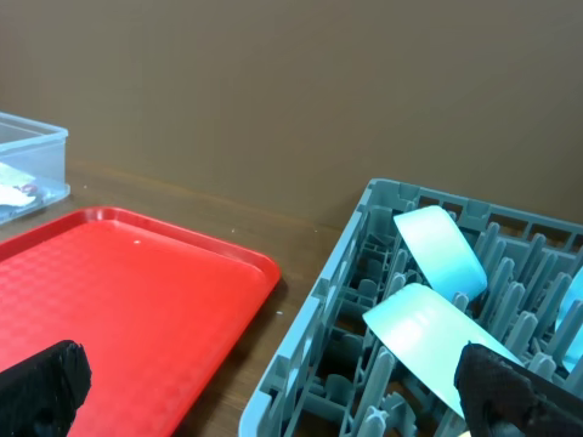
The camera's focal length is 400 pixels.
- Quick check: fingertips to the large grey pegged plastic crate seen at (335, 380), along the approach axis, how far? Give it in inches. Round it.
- 6 inches
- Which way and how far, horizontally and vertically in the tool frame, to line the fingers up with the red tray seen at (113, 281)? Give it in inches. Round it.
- 7 inches to the left, then 7 inches down
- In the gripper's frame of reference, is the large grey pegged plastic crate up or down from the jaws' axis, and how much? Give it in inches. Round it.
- 7 inches down
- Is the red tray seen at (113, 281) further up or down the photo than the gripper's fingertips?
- up
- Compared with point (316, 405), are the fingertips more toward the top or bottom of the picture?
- top
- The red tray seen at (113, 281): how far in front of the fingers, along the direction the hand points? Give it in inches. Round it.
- 11 inches
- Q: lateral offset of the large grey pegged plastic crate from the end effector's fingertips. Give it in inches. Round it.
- 2 inches to the right
